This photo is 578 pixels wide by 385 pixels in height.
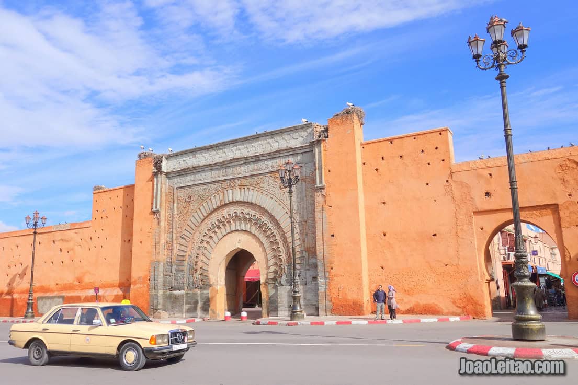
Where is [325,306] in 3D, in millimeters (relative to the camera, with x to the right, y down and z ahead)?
(1174, 3674, 15398)

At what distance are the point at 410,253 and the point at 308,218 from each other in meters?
3.56

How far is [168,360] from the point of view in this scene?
701 centimetres

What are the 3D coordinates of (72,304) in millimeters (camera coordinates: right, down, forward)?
(-3287, 1711, 7305)

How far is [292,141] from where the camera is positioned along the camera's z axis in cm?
1723

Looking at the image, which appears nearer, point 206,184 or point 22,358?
point 22,358

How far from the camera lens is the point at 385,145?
15812 millimetres

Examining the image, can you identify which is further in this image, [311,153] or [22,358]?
[311,153]

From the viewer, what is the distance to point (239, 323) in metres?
15.4

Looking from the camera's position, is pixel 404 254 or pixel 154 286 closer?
pixel 404 254

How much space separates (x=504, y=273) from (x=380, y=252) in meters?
11.5

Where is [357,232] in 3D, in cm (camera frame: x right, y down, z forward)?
(217, 129, 1533)

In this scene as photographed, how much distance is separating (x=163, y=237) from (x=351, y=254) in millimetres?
8239

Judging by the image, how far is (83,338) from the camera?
263 inches

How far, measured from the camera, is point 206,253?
1842cm

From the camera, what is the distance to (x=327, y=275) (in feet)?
51.1

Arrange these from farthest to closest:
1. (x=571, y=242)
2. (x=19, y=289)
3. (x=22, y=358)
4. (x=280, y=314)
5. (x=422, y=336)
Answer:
1. (x=19, y=289)
2. (x=280, y=314)
3. (x=571, y=242)
4. (x=422, y=336)
5. (x=22, y=358)

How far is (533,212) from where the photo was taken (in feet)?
44.3

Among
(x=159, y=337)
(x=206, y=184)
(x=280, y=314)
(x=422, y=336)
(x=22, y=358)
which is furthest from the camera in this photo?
(x=206, y=184)

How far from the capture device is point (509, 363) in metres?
5.78

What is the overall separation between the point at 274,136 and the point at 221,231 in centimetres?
414

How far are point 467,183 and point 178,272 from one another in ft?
36.6

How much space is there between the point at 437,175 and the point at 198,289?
966cm
